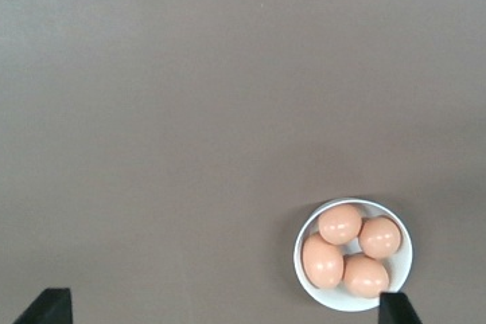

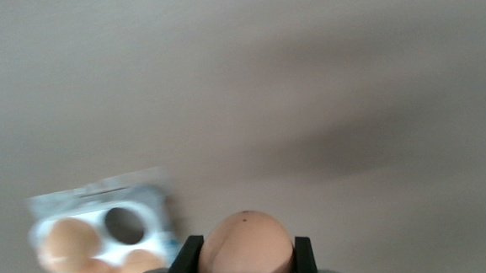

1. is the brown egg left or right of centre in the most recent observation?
left
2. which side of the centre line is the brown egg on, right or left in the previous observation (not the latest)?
right
